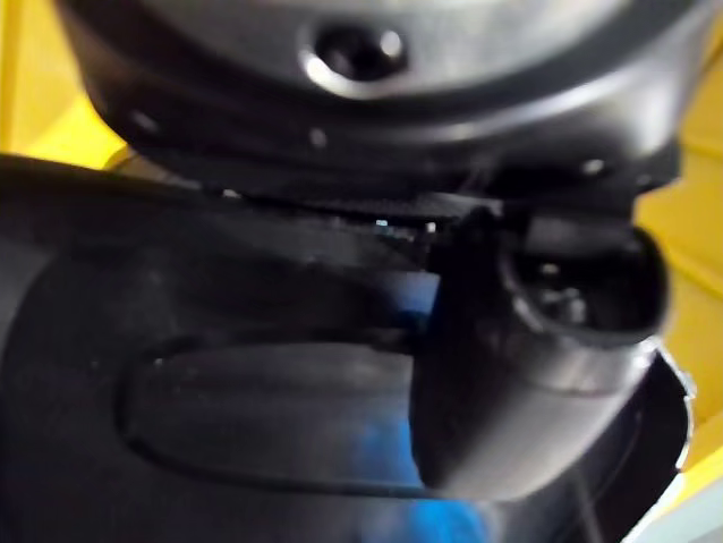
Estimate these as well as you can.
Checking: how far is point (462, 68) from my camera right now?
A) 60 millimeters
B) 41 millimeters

B

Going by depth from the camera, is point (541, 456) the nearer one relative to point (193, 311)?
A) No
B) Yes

B

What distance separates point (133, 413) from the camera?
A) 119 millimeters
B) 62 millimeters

A

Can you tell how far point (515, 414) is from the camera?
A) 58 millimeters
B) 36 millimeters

A

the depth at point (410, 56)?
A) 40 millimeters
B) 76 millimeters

A

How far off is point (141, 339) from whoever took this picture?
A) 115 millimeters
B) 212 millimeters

A

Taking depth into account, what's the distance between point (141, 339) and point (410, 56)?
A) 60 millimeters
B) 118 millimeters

B

